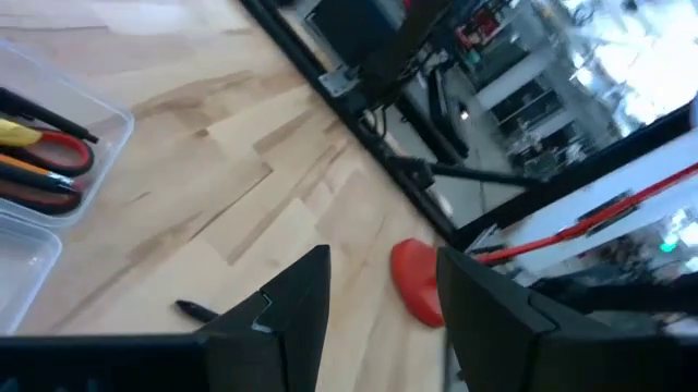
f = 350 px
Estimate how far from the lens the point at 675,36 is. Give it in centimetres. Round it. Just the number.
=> 379
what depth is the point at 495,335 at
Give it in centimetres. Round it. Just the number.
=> 7
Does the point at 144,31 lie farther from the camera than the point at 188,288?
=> Yes
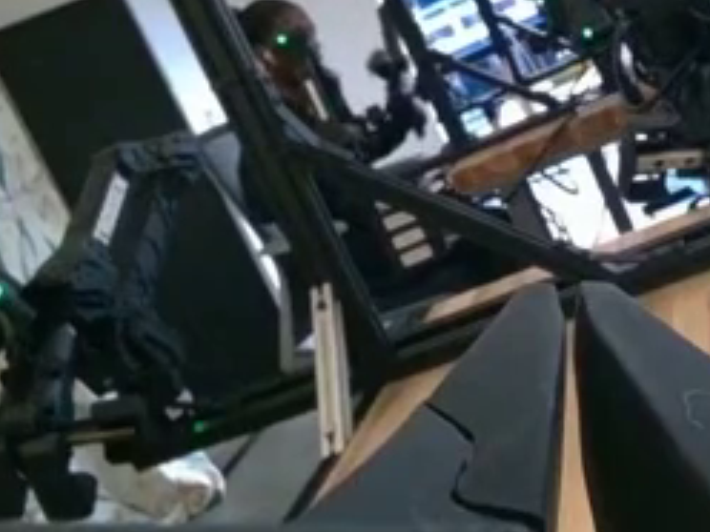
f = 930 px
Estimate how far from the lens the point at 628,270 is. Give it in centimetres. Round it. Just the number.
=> 76
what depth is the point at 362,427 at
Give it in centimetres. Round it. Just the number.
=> 80
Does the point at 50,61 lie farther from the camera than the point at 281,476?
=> Yes
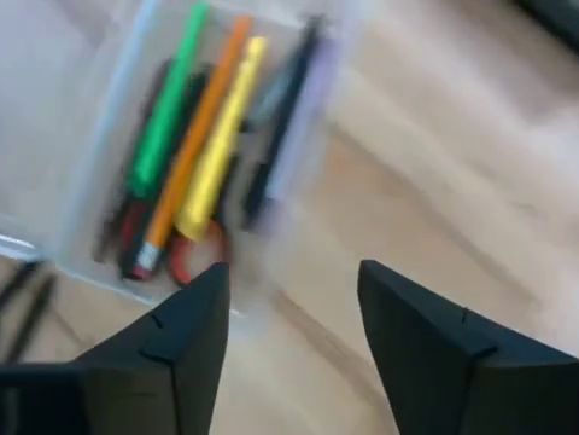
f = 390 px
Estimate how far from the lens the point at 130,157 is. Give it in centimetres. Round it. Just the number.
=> 25
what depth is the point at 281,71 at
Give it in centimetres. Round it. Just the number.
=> 25
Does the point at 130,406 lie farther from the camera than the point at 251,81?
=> No
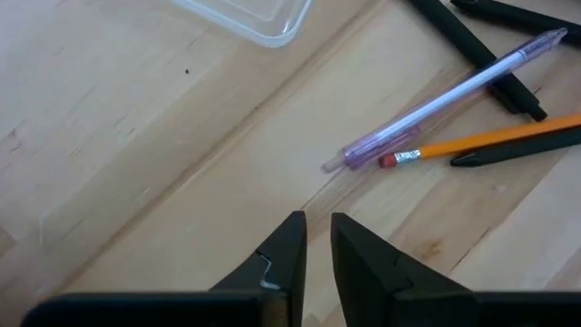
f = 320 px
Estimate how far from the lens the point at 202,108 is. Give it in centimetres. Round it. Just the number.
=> 18
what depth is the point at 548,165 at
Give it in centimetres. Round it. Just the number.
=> 21
